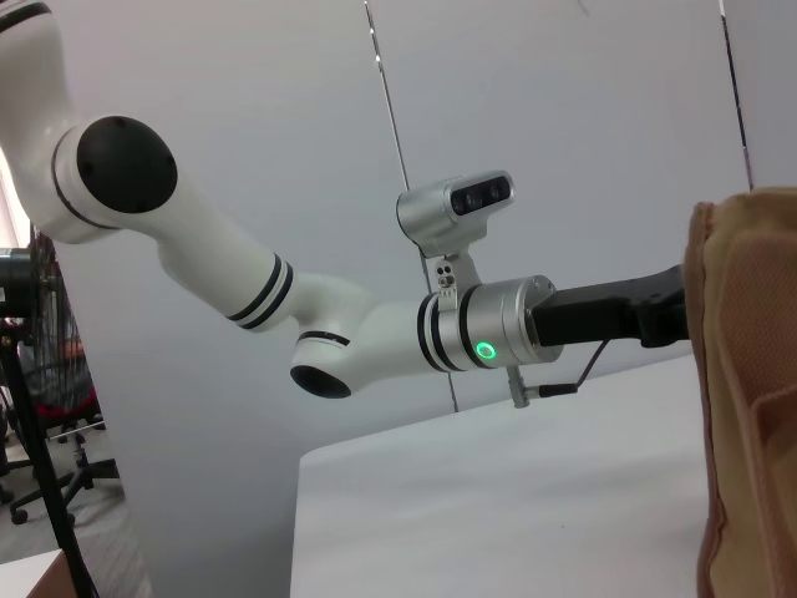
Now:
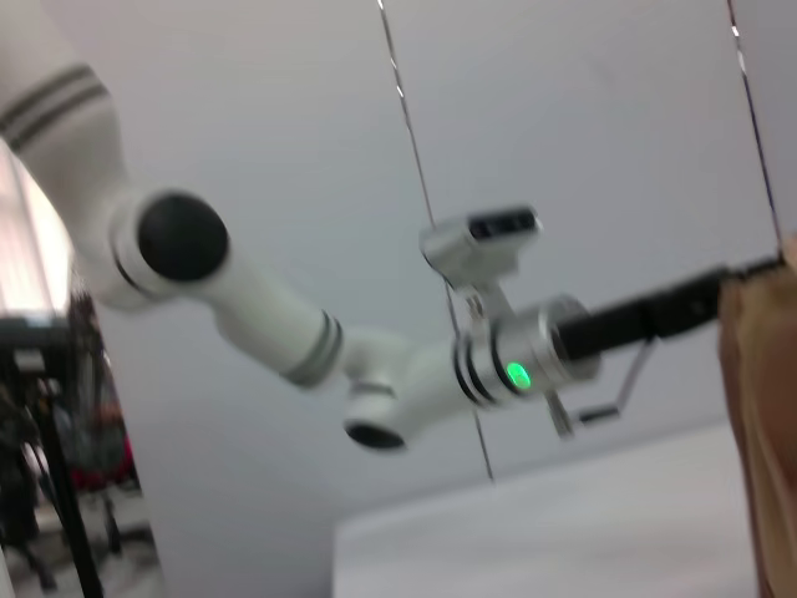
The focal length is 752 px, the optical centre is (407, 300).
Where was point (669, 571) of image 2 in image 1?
[626, 503]
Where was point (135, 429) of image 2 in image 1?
[95, 363]
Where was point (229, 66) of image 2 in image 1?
out of view
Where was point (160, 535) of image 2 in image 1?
[123, 468]
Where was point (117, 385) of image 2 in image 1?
[76, 318]
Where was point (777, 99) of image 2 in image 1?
[755, 33]
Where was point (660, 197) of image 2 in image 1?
[634, 133]
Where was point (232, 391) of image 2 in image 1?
[195, 326]
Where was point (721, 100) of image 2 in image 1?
[699, 33]
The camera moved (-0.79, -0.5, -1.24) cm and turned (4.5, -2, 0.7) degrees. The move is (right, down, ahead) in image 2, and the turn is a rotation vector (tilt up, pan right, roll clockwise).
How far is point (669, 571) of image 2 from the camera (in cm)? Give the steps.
Same point in image 1: (626, 503)
Lens distortion: small
With the camera's turn undone = (626, 503) rotated by (-4.5, 2, -0.7) degrees = (664, 568)
Parallax in x = 664 - 669 = -5 px, too small to triangulate
Depth by eye ≈ 57.4 cm
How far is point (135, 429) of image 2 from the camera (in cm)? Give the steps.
Same point in image 1: (95, 363)
Lens distortion: small
With the camera's turn undone = (95, 363) rotated by (-4.5, 2, -0.7) degrees = (124, 425)
Parallax in x = 124 - 135 = -11 px
Pixels from centre = 124 - 407 = -283 px
Depth = (focal length · move right - pixels from centre · move ahead) / parallax = (752 · (-0.79) - (-283) · (-1.24)) / (-11) = (-594.08 - 350.92) / (-11) = -945 / (-11) = 85.9 cm
